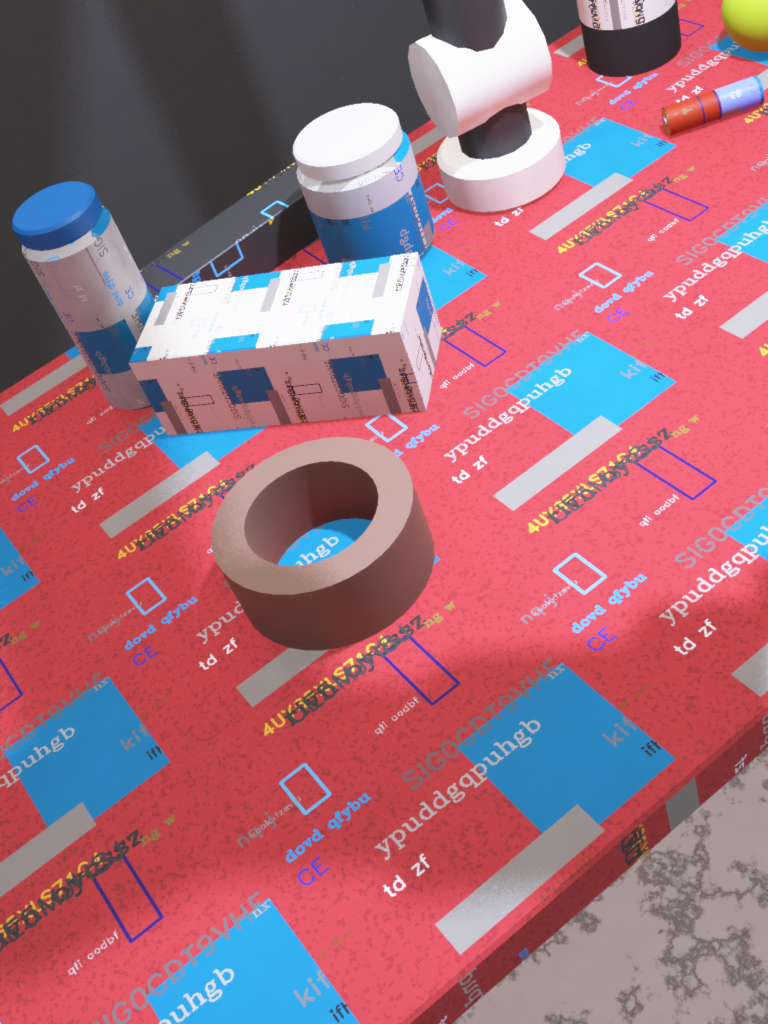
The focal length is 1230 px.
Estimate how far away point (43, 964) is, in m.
0.575
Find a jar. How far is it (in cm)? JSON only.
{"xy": [88, 282], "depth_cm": 77.1}
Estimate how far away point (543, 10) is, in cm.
138.8
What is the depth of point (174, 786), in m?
0.625
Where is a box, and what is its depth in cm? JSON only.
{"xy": [290, 346], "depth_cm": 74.6}
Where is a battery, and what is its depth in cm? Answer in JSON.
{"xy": [712, 105], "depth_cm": 88.6}
